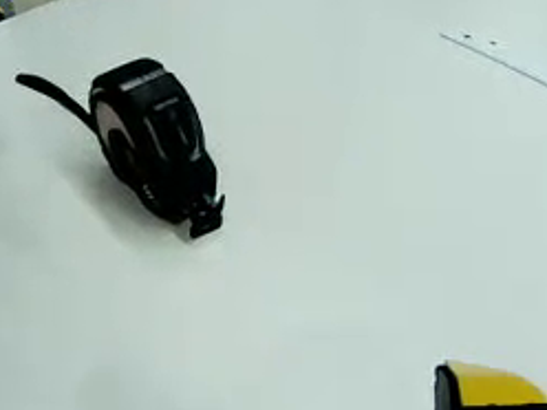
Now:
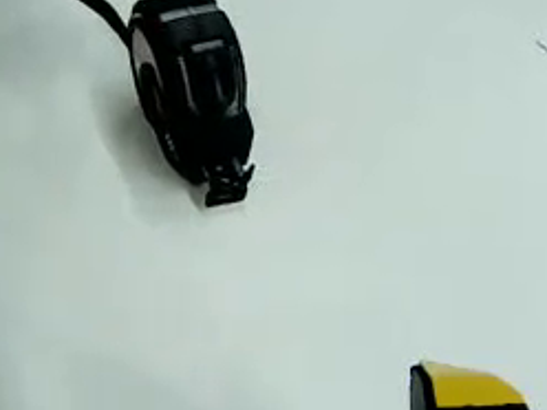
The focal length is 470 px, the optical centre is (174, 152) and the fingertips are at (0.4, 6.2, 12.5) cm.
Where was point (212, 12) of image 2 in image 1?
[162, 75]
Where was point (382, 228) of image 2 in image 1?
[344, 226]
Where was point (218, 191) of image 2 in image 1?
[198, 224]
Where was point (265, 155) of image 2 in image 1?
[229, 188]
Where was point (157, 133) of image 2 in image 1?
[132, 186]
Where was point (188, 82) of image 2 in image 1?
[156, 137]
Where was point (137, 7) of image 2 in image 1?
[97, 83]
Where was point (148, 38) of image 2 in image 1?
[114, 107]
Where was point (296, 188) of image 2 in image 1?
[266, 211]
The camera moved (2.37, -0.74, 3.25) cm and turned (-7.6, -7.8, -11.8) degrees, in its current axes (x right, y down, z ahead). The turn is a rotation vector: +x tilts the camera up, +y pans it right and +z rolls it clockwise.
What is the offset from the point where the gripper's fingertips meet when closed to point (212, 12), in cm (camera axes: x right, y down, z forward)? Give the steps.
Match in image 1: (162, 75)
Lens distortion: small
With the camera's turn undone = (162, 75) rotated by (7.6, 7.8, 11.8) degrees = (250, 14)
Parallax in x = 250 − 212 = 38 px
Pixels from centre = 250 − 174 = 76 px
Depth = (focal length × move right − pixels from centre × move ahead) ÷ parallax = (470 × 2.37 − 76 × 3.25) ÷ 38 = (1113.9 − 247) ÷ 38 = 866.9 ÷ 38 = 22.8 cm
Right of the camera ≈ 1.9 cm
Down from the camera ≈ -7.0 cm
From the fingertips = (right, down, depth) − fingertips = (1.9, -7.0, 22.8) − (0.4, 6.2, 12.5) = (1.5, -13.2, 10.3) cm
Would the fingertips close on that exact spot? no
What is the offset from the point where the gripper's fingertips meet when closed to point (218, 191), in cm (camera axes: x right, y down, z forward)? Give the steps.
Match in image 1: (198, 224)
Lens distortion: small
With the camera's turn undone = (198, 224) rotated by (7.6, 7.8, 11.8) degrees = (253, 172)
Parallax in x = 253 − 218 = 35 px
Pixels from centre = 253 − 174 = 79 px
Depth = (focal length × move right − pixels from centre × move ahead) ÷ parallax = (470 × 2.37 − 79 × 3.25) ÷ 35 = (1113.9 − 256.75) ÷ 35 = 857.15 ÷ 35 = 24.5 cm
Right of the camera = (x − centre x) × depth ÷ focal length = (218 − 174) × 24.5 ÷ 470 = 2.3 cm
Down from the camera = (y − centre y) × depth ÷ focal length = (191 − 152) × 24.5 ÷ 470 = 2.0 cm
From the fingertips = (right, down, depth) − fingertips = (2.3, 2.0, 24.5) − (0.4, 6.2, 12.5) = (1.9, -4.2, 12.0) cm
Would the fingertips close on that exact spot? no
